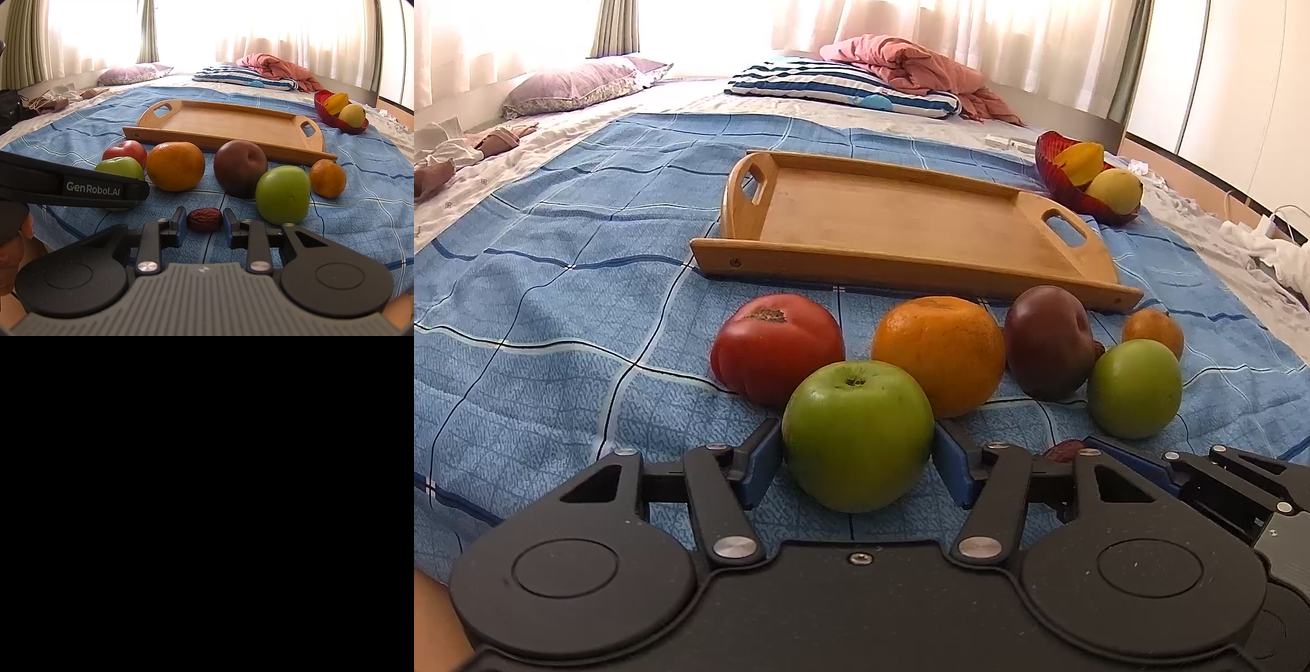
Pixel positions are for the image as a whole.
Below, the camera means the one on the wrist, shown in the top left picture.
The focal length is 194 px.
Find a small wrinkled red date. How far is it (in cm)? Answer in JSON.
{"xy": [203, 219], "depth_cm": 13.4}
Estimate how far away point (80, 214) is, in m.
0.177
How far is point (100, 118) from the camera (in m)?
0.476
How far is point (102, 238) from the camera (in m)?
0.072
